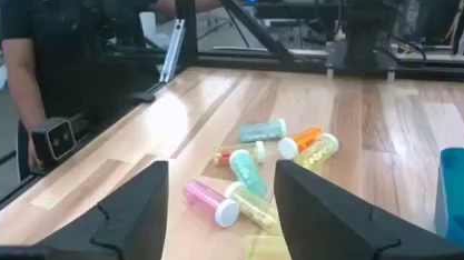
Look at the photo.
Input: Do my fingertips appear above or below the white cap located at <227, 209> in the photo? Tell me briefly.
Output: The fingertips appear above the white cap located at <227, 209> in the photo.
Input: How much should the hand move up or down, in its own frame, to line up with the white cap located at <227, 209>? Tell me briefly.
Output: Go 151 millimetres down.
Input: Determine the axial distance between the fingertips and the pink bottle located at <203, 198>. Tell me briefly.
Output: About 219 millimetres along the axis.
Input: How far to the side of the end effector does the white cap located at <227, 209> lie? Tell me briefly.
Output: Around 27 millimetres to the right.
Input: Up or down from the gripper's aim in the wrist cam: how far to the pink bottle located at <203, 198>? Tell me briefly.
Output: I'd say 156 millimetres down.
